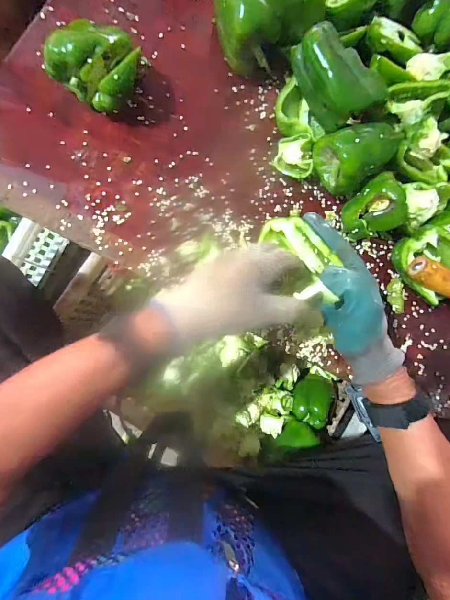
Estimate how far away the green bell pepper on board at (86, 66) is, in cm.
38.4
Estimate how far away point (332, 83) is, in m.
0.37
